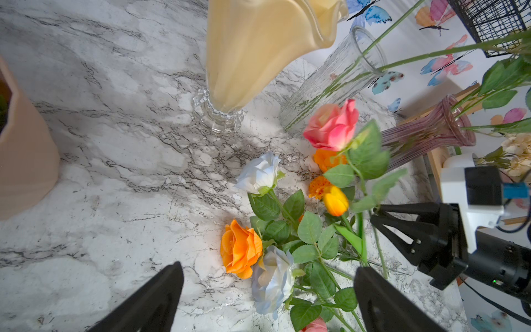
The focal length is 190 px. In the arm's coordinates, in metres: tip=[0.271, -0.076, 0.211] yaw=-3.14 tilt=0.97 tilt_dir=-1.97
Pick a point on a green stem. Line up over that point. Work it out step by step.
Green stem: pixel (353, 311)
Spot straight below the gripper: (196, 261)
Offset right in the image ≈ 0.267 m
Offset up in the image ≈ -0.078 m
Image right, in the arm's axes = (cos(yaw), sin(yaw)) = (cos(-3.14), sin(-3.14)) = (-1.000, -0.002)
Image up, in the arm's axes = (-sin(yaw), cos(yaw)) = (0.002, -1.000)
Move = offset right · image right + offset up · image up = 0.267 · (-1.000, -0.002) + (-0.078) · (0.002, -1.000) = (-0.267, 0.077) m
New position = tip + move = (0.271, -0.076) + (-0.267, 0.077) = (0.004, 0.001) m
Length of the move = √((-0.267)² + 0.077²) = 0.278 m
Lined up already (within 0.02 m)? 0.278 ≥ 0.02, so no
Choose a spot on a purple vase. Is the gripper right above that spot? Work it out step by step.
Purple vase: pixel (410, 140)
Spot straight below the gripper: (196, 261)
Offset right in the image ≈ 0.346 m
Offset up in the image ≈ 0.201 m
Image right, in the arm's axes = (cos(yaw), sin(yaw)) = (cos(-3.14), sin(-3.14)) = (-1.000, -0.002)
Image up, in the arm's axes = (-sin(yaw), cos(yaw)) = (0.002, -1.000)
Move = offset right · image right + offset up · image up = 0.346 · (-1.000, -0.002) + 0.201 · (0.002, -1.000) = (-0.346, -0.202) m
New position = tip + move = (0.271, -0.076) + (-0.346, -0.202) = (-0.075, -0.278) m
Length of the move = √((-0.346)² + (-0.202)²) = 0.401 m
Lined up (within 0.02 m)? 0.401 ≥ 0.02, so no
